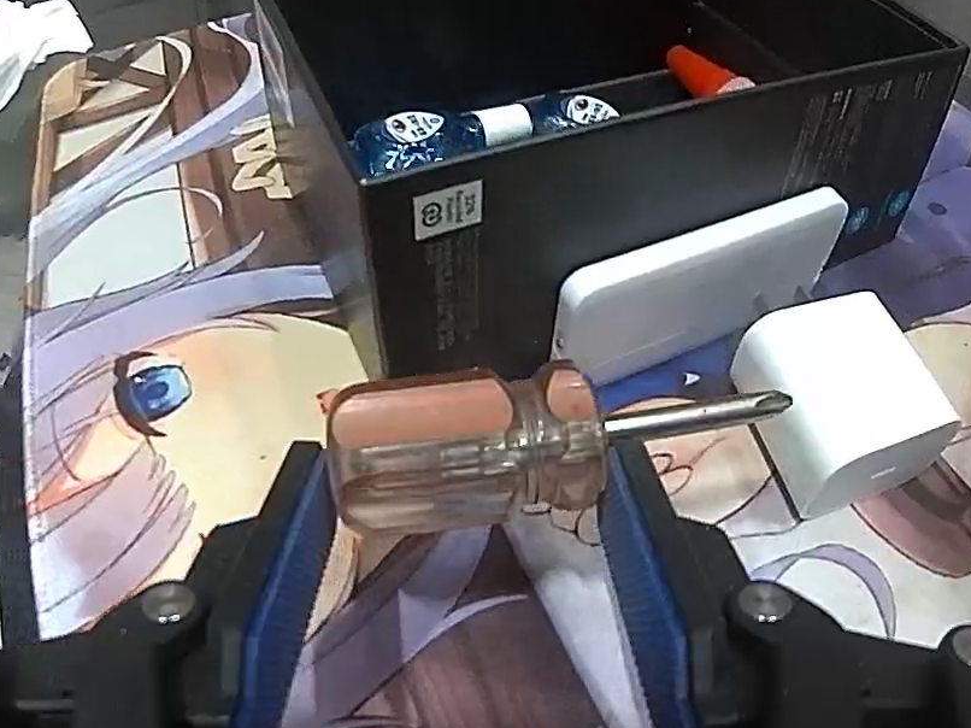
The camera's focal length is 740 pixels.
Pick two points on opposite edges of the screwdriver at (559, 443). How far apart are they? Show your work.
True size ~ 2.5 cm
Opposite edges: (550, 364), (568, 510)
Size in pixels = sqrt((568 - 550)**2 + (510 - 364)**2) = 147 px
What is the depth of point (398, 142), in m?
0.223
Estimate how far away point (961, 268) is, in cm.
21.1
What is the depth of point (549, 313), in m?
0.162
